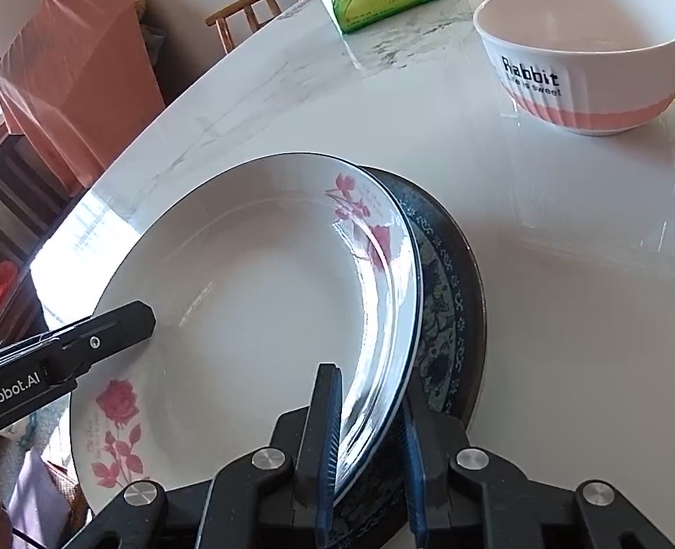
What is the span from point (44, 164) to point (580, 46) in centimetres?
276.1

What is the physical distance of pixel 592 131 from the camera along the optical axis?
168mm

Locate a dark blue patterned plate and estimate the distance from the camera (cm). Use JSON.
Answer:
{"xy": [445, 320], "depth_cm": 12.8}

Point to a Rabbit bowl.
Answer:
(585, 48)

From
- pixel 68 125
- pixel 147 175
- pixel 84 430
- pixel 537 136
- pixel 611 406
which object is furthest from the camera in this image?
pixel 68 125

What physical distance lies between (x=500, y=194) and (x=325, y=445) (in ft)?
0.492

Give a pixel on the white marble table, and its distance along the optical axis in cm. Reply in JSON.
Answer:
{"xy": [639, 354], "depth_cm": 11.7}

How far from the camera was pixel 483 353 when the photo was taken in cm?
12.0

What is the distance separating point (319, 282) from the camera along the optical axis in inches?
6.87

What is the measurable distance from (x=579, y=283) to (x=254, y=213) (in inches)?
5.93

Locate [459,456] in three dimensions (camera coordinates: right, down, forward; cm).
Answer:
(2.4, 3.7, 7.7)

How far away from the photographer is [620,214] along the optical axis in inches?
5.95

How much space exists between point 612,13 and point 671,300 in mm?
175

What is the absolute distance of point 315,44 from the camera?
16.98 inches

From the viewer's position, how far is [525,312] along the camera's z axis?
148 millimetres

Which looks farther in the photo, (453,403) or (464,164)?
(464,164)

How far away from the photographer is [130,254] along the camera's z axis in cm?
20.5

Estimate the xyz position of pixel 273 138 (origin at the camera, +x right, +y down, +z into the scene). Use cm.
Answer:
(-5.2, -10.8, 32.1)

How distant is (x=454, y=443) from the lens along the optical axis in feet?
0.271

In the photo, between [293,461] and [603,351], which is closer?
[293,461]
